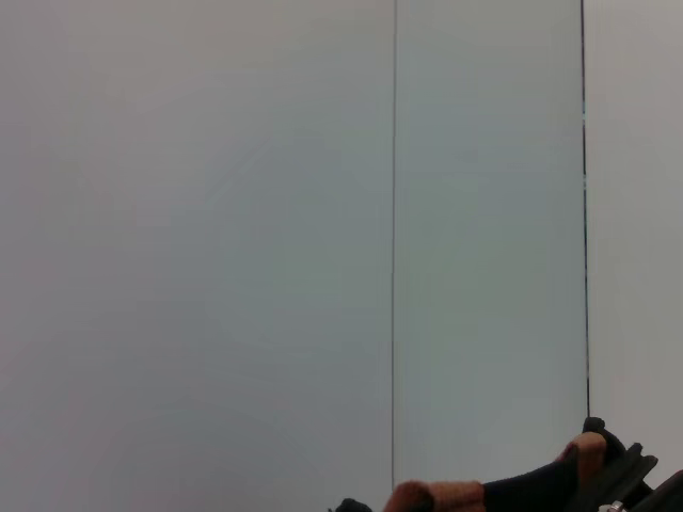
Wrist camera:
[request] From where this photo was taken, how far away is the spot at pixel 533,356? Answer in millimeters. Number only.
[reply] 791
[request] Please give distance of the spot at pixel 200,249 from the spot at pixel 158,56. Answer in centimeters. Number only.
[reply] 14.1
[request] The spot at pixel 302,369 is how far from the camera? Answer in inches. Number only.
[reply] 21.3
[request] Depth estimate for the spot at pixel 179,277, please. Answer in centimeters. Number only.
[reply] 46.9
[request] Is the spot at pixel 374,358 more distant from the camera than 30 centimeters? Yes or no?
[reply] yes
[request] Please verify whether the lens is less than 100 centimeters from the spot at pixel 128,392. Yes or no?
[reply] yes
